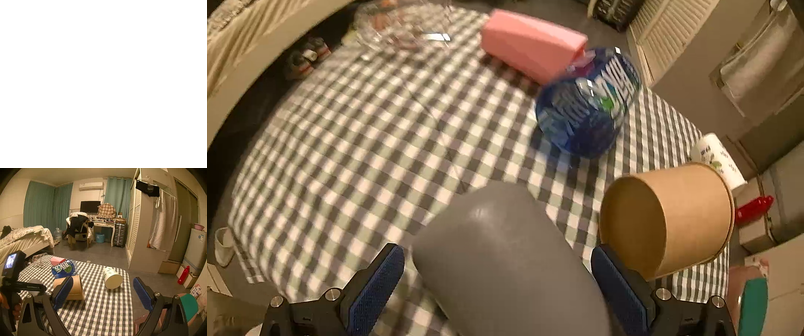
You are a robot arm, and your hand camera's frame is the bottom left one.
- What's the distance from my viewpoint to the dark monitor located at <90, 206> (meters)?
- 2.369 meters or so.
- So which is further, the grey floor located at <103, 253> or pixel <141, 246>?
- The grey floor located at <103, 253>, it's more distant.
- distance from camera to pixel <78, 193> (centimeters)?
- Around 226.4 centimeters.
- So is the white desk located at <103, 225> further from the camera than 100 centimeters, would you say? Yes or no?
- yes
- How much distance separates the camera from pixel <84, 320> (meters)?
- 0.164 meters.
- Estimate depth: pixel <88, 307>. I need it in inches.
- The camera is 8.2 inches from pixel <88, 307>.
